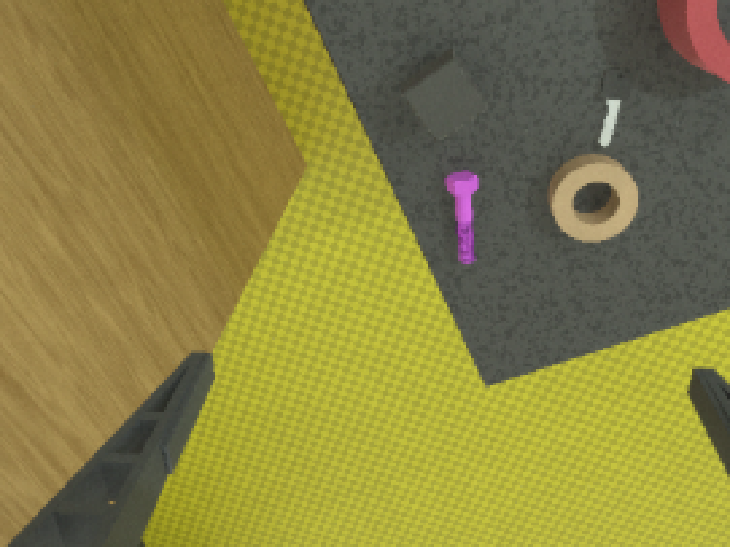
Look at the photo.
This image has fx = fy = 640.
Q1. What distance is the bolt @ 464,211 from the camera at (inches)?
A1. The depth is 17.2 inches.

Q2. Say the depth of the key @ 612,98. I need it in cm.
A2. Looks like 39.8 centimeters.

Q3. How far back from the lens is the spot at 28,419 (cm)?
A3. 55.7 centimeters from the camera.

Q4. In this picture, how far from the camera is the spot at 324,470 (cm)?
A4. 188.4 centimeters from the camera.

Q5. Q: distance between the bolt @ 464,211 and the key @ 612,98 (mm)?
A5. Best guess: 124 millimeters.

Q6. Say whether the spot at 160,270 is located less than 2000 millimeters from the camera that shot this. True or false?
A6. true

